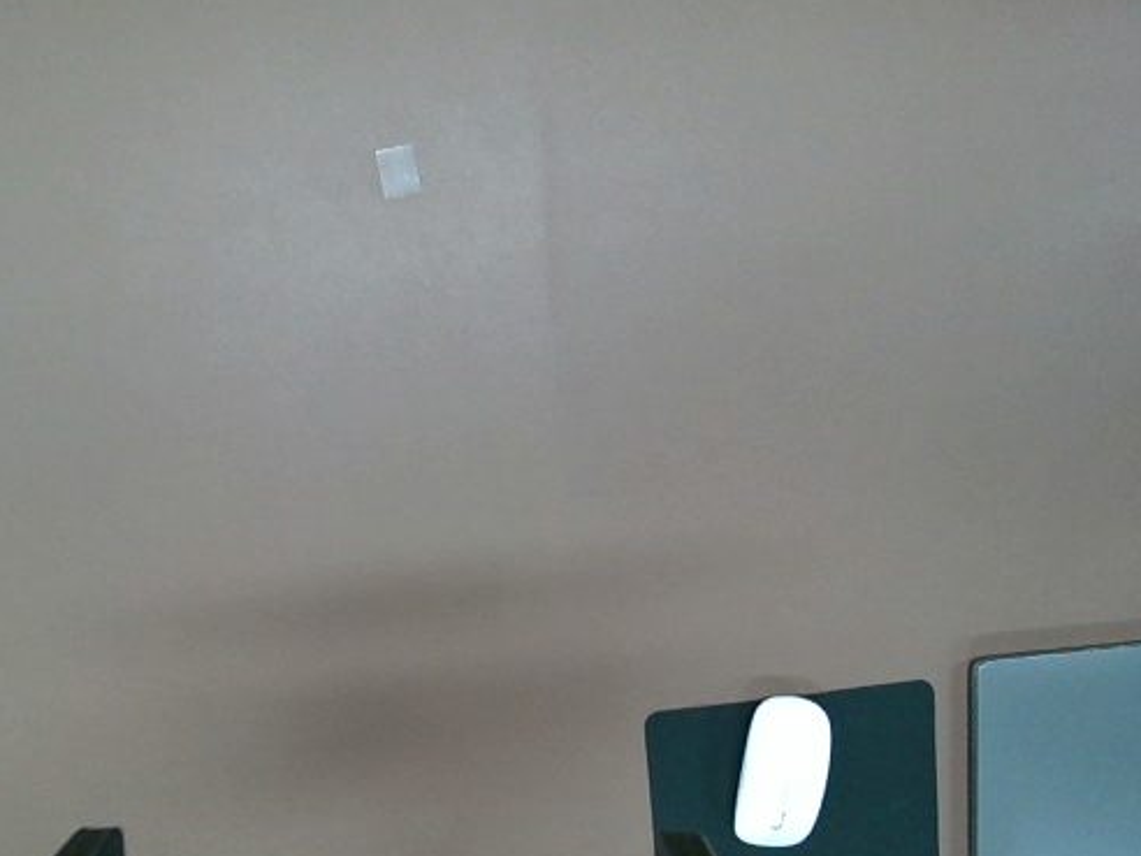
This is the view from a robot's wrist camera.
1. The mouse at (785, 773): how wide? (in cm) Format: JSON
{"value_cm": 6.0}
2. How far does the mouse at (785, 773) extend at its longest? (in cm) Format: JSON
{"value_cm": 11.2}
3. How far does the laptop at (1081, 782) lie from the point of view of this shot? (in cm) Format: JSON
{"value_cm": 64.1}
